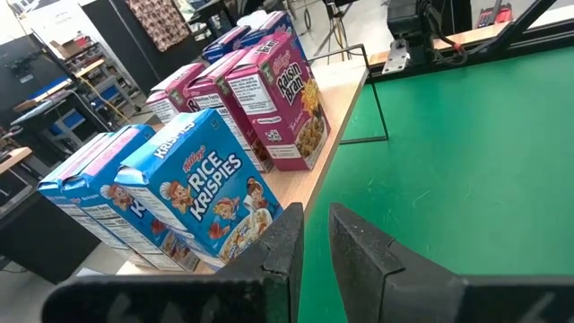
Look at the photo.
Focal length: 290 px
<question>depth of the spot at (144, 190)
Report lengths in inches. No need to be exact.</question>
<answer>7</answer>
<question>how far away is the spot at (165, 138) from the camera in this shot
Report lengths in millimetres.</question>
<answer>189</answer>
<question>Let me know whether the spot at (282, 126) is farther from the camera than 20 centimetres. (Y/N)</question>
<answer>Y</answer>
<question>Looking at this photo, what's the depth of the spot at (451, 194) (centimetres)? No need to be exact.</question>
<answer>39</answer>
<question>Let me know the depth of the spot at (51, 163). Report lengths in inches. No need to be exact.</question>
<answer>112</answer>
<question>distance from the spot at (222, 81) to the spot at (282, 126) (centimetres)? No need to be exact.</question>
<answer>7</answer>
